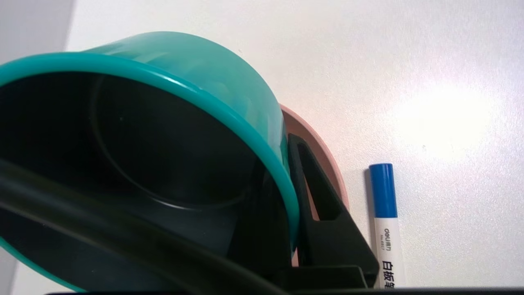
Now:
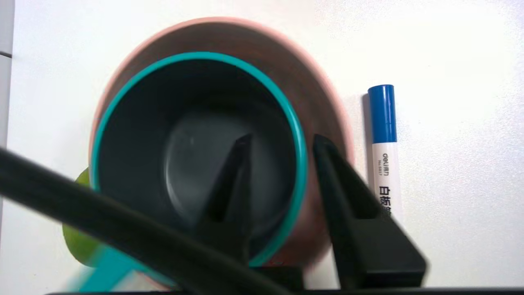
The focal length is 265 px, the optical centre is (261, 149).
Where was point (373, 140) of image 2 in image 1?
[375, 214]
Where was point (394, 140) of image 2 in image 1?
[395, 215]
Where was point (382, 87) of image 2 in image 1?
[382, 165]
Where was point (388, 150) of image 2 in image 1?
[389, 225]
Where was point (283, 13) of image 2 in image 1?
[291, 93]
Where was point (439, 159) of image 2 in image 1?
[440, 235]
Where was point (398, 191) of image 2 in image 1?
[402, 266]
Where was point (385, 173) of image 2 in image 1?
[388, 248]
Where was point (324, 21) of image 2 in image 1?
[327, 102]
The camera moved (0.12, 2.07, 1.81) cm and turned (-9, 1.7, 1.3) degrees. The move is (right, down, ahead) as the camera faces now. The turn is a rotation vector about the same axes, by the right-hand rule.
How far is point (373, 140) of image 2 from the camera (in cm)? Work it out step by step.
Same point in image 1: (375, 214)
Lens distortion: small
Without the rotation = (375, 214) rotated by (9, -1.7, -1.3) degrees = (364, 168)
Shift in y = 168 - 140 = 28 px
Pixels from centre = 168 - 149 = 19 px
Depth = (focal length * move down - pixels from centre * move ahead) / shift = (265 * 2.07 - 19 * 1.81) / 28 = (548.55 - 34.39) / 28 = 514.16 / 28 = 18.4 cm
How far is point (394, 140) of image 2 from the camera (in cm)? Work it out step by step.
Same point in image 1: (395, 215)
Lens distortion: small
Without the rotation = (395, 215) rotated by (9, -1.7, -1.3) degrees = (383, 169)
Shift in y = 169 - 140 = 29 px
Pixels from centre = 169 - 149 = 20 px
Depth = (focal length * move down - pixels from centre * move ahead) / shift = (265 * 2.07 - 20 * 1.81) / 29 = (548.55 - 36.2) / 29 = 512.35 / 29 = 17.7 cm
